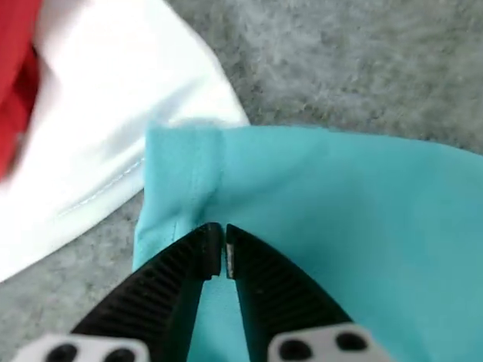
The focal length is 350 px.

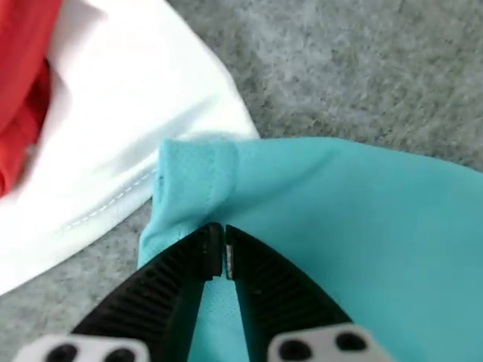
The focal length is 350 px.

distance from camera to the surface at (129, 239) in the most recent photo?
Approx. 122mm
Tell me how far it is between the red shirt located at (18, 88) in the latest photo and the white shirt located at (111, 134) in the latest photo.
Approx. 26mm
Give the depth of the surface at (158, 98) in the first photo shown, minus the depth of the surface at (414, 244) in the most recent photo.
-25mm
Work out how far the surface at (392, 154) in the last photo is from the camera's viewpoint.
Approx. 117mm
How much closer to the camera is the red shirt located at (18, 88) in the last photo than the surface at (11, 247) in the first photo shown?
23mm
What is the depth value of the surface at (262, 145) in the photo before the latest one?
Approx. 111mm
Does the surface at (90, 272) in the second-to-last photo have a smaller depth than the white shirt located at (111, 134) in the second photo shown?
No
